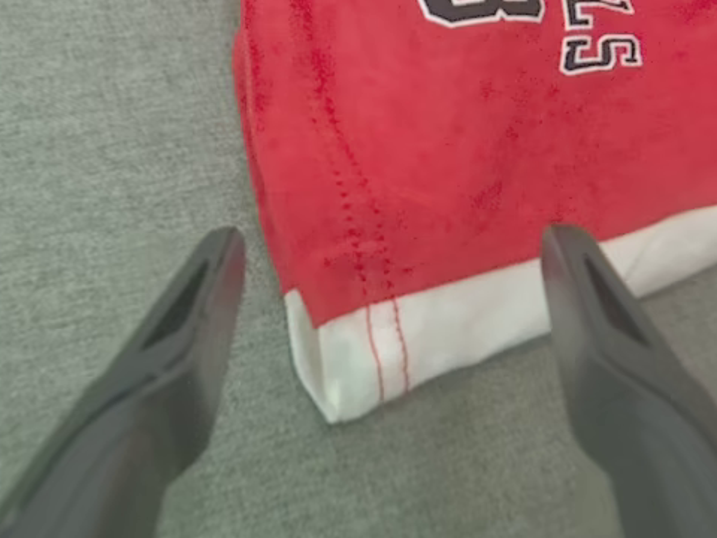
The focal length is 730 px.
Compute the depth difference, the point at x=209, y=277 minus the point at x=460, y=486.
-34 millimeters
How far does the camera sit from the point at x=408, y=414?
135 millimeters
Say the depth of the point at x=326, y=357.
129 millimeters
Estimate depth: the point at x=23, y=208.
136 millimeters
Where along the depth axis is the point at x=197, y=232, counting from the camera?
139 millimeters
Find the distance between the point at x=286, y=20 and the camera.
144 millimeters
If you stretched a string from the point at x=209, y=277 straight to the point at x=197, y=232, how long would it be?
44 millimeters
